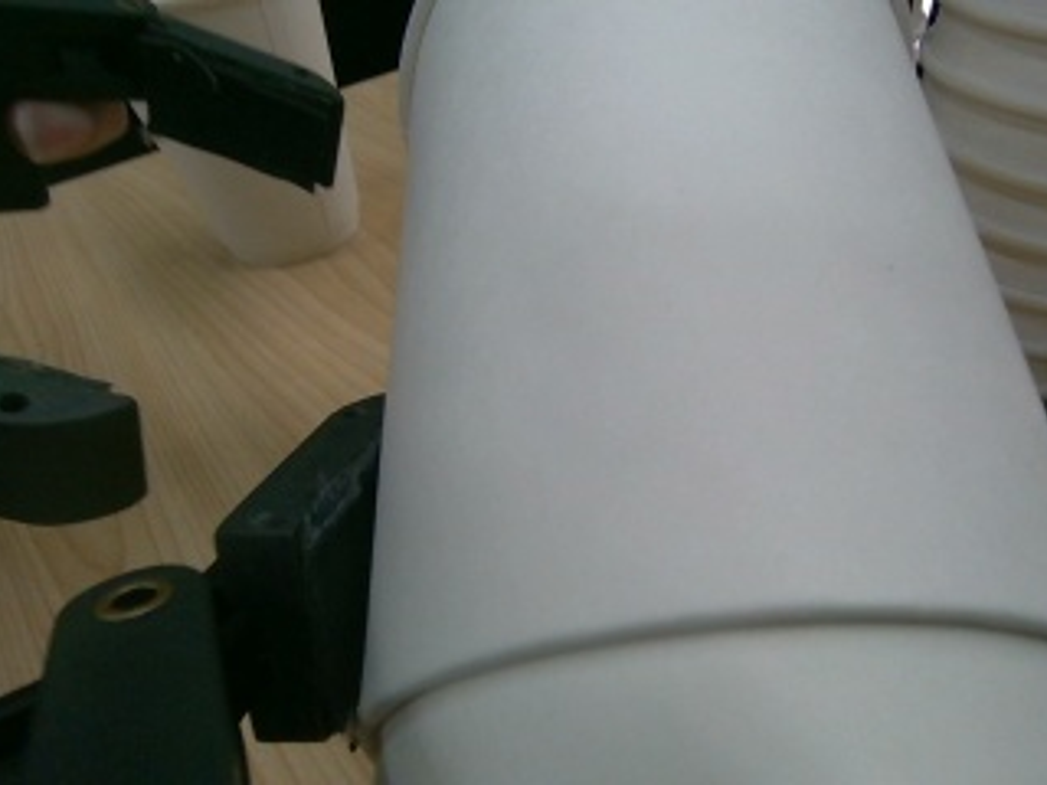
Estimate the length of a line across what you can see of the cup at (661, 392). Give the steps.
Real size: about 6.2 cm
Opposite edges: (390, 392), (1035, 392)
Size in the image = 1035 - 390 = 645 px
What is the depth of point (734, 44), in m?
0.069
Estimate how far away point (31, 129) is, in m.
0.139
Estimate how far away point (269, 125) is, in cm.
15.2
